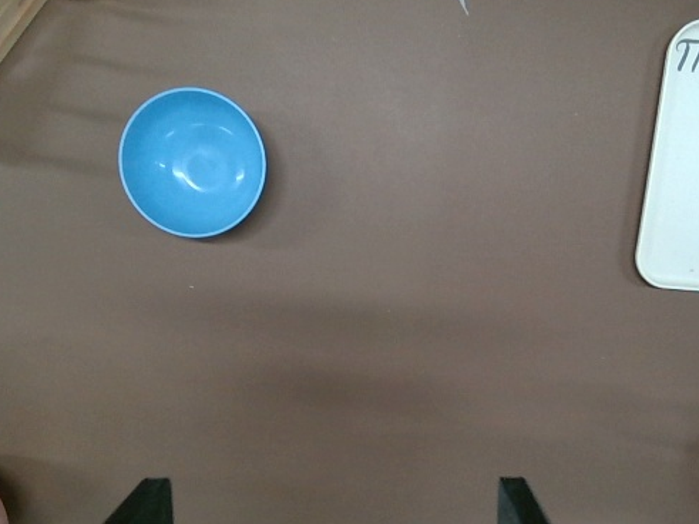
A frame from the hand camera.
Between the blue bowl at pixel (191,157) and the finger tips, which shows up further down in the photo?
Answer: The finger tips
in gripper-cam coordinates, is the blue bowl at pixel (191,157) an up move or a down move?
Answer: Up
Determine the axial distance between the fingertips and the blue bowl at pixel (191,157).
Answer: Approximately 38.8cm
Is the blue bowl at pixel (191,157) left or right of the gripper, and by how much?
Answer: Left: 16.7cm
